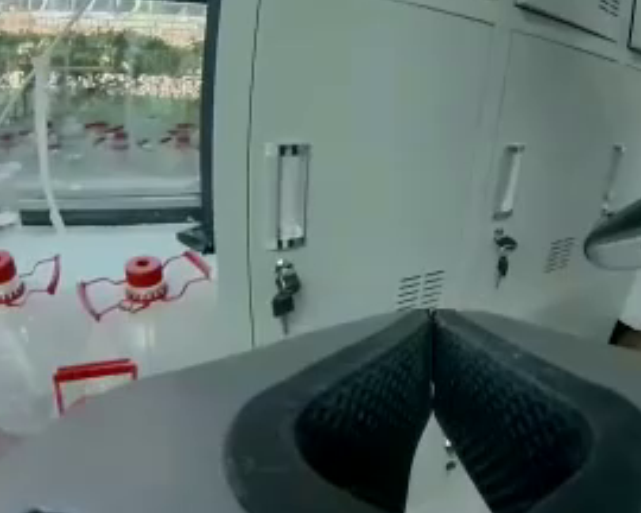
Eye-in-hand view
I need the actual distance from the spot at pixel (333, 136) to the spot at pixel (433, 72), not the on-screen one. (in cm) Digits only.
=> 13
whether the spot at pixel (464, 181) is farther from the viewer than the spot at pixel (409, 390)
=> Yes
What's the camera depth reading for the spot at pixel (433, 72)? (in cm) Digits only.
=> 34
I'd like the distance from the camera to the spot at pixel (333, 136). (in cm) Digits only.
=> 34
